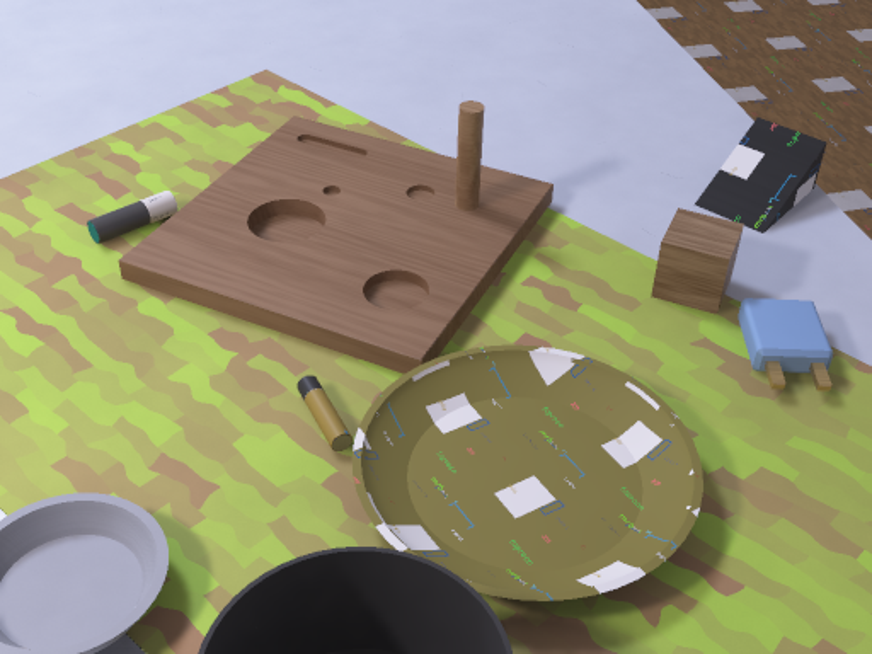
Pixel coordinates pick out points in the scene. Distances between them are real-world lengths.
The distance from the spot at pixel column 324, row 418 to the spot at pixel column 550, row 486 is 11 cm.
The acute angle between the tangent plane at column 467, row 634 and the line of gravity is 2 degrees.
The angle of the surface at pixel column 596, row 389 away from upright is 59 degrees.
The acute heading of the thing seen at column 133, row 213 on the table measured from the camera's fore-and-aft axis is 48 degrees.
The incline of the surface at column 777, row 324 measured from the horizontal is 0 degrees.
